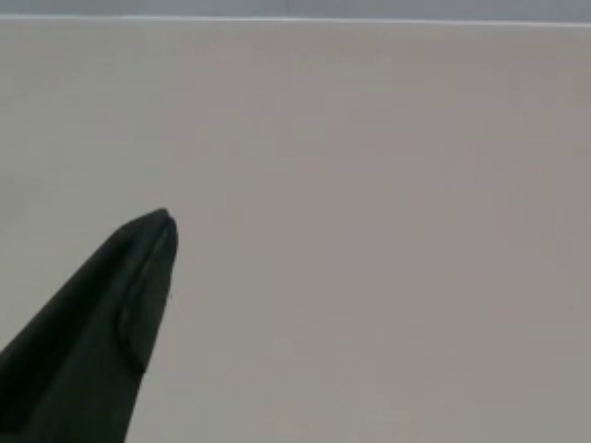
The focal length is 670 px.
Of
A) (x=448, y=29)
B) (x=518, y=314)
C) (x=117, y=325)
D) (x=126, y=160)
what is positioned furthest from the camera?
(x=448, y=29)

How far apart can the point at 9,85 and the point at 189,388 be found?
1.320 ft

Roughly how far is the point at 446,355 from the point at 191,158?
0.256 metres

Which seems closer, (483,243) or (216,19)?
(483,243)

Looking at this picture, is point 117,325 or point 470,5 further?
point 470,5

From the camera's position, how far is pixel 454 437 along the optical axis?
295mm

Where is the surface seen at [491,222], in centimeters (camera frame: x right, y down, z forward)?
(12.7, 0.1, 42.2)

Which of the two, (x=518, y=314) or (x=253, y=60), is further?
(x=253, y=60)

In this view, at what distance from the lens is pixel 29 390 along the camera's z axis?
86 mm

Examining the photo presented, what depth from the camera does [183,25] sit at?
2.420ft

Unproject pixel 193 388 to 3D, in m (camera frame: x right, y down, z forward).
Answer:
(-0.048, 0.081, 0.331)

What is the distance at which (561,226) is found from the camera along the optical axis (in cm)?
41.5

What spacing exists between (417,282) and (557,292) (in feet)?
0.262

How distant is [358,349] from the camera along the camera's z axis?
341 millimetres

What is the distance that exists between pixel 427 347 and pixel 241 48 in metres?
0.433

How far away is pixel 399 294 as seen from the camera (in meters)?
0.373

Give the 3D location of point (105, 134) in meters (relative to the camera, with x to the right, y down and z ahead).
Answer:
(-0.143, -0.066, 0.542)

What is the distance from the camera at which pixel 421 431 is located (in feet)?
0.983

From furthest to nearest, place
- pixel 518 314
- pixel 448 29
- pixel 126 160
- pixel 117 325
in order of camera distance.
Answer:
pixel 448 29, pixel 126 160, pixel 518 314, pixel 117 325

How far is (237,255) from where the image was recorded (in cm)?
40.8

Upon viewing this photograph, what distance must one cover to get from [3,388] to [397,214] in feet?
1.210

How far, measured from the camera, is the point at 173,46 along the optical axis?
0.691 metres

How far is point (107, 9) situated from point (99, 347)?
790 mm
